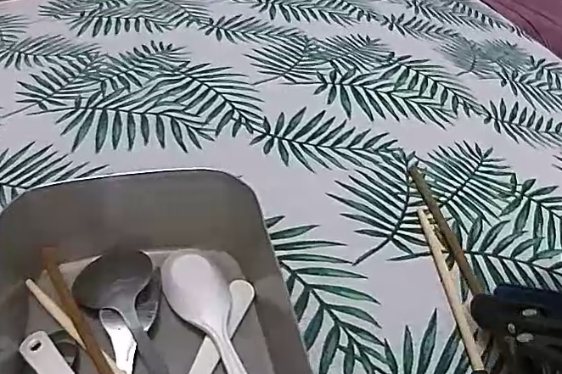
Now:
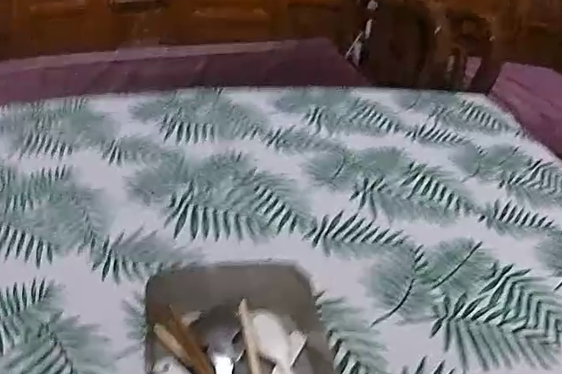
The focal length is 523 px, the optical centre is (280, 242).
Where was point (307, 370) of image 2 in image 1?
[258, 342]
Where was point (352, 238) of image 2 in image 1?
[319, 142]
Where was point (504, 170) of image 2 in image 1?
[504, 66]
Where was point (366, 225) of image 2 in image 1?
[337, 125]
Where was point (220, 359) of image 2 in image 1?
[118, 328]
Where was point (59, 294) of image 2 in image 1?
out of view
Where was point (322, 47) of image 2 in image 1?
out of view
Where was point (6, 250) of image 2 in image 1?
out of view
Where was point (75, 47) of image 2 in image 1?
out of view
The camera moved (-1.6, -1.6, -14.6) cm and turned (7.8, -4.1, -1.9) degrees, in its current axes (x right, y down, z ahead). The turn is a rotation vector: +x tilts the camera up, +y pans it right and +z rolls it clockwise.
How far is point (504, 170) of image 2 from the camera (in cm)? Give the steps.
In image 1: (504, 66)
Lens distortion: too large to triangulate
Estimated depth: about 67.4 cm
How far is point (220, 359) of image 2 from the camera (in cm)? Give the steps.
In image 1: (118, 328)
Lens distortion: too large to triangulate
Estimated depth: about 37.1 cm
